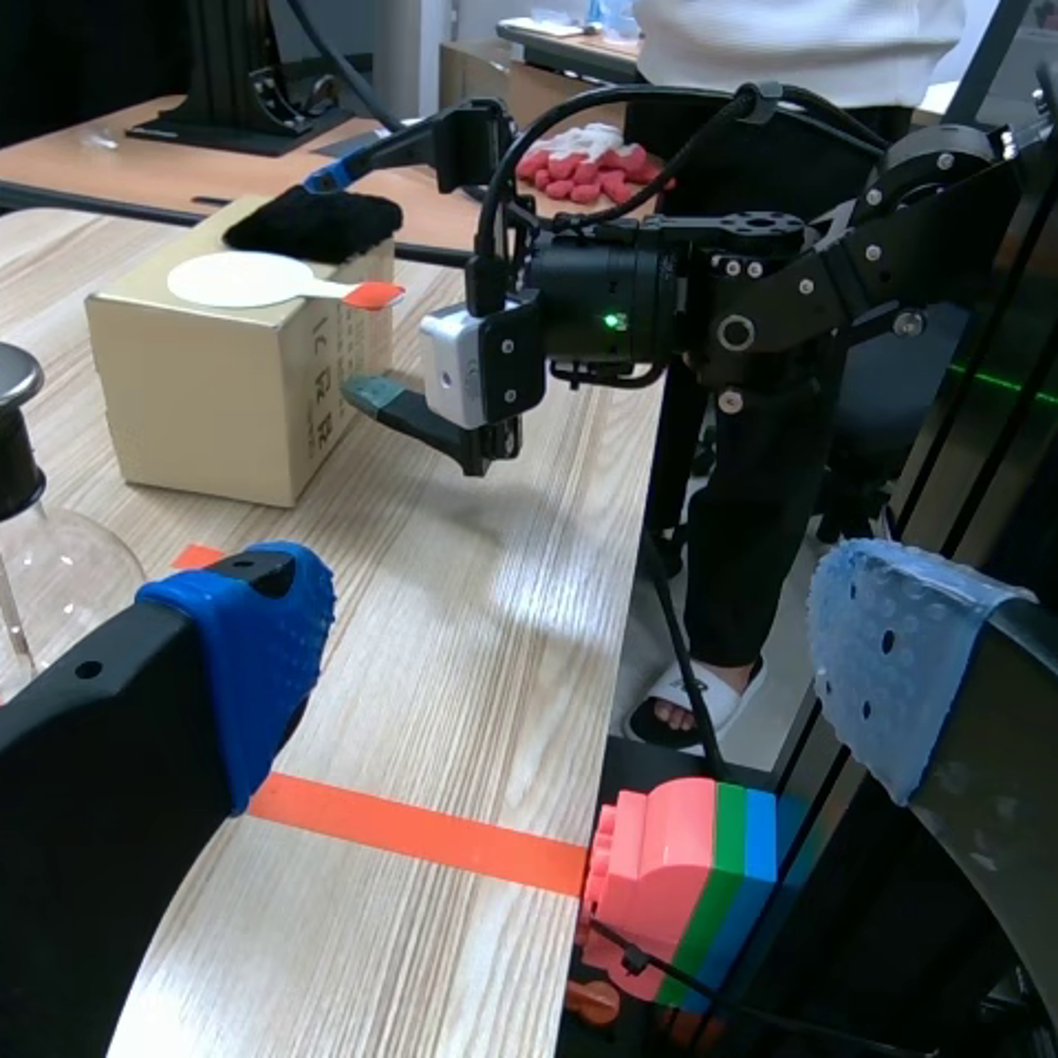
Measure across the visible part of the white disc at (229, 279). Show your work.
Actual size: about 6.8 cm
Edge pixels: (168, 279), (311, 279)
Apparent size = 311 - 168 = 143 px
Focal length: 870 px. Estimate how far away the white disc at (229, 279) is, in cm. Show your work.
Distance from the camera = focal length * actual size / apparent size = 870 * 6.8 / 143 = 41.4 cm
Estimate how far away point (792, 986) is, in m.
0.254
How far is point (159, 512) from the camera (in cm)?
44.4
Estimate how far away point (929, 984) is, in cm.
23.6
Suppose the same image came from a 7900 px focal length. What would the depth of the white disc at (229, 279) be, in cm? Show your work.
Distance from the camera = focal length * actual size / apparent size = 7900 * 6.8 / 143 = 375.7 cm
